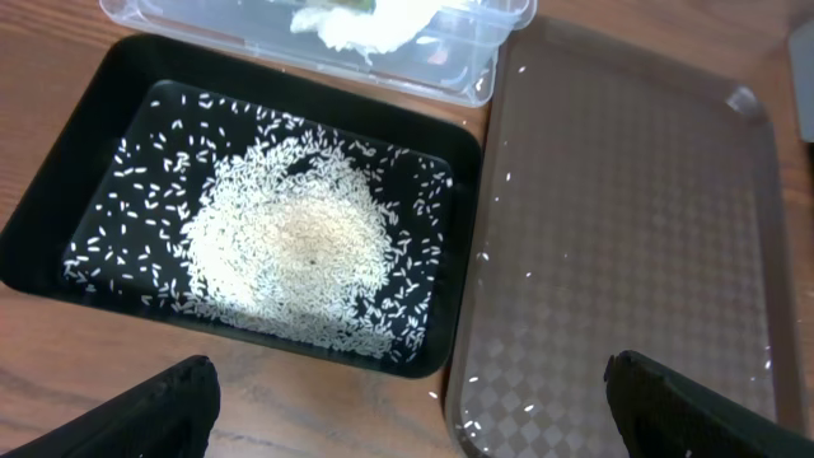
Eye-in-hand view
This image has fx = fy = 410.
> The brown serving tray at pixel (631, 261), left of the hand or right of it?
With respect to the fingers, the brown serving tray at pixel (631, 261) is located on the right.
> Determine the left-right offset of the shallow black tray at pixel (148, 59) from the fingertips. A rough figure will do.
Relative to the jaws, the side-to-side position of the shallow black tray at pixel (148, 59) is 8 inches to the left.
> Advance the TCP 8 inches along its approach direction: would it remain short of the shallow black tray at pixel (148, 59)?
yes
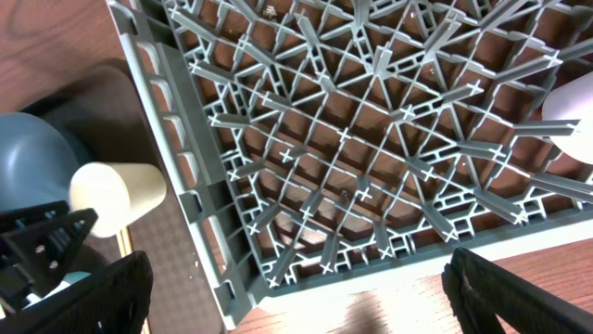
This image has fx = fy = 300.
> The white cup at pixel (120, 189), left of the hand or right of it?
With respect to the fingers, the white cup at pixel (120, 189) is located on the left.
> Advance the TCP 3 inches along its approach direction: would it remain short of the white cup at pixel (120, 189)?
yes
